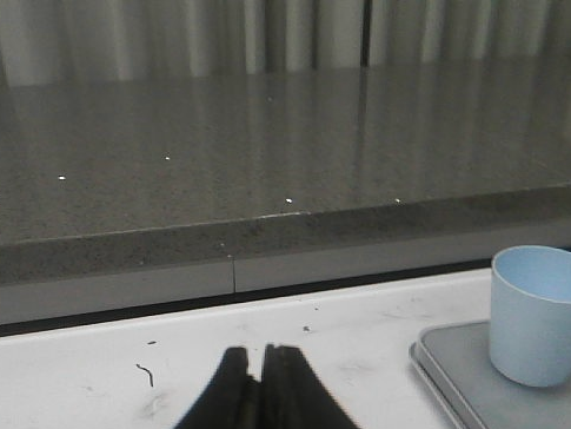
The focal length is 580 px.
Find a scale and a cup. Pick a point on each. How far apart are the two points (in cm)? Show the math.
Scale: at (549, 426), depth: about 39.2 cm
Cup: at (543, 314), depth: about 38.4 cm
Difference across the image: about 7.6 cm
Depth difference = 39.2 - 38.4 = 0.8 cm
Distance = sqrt(difference across the image^2 + depth difference^2) = sqrt(7.6^2 + 0.8^2) = 7.6 cm
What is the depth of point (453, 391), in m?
0.423
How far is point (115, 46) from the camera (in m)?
1.040
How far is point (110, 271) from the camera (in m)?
0.548
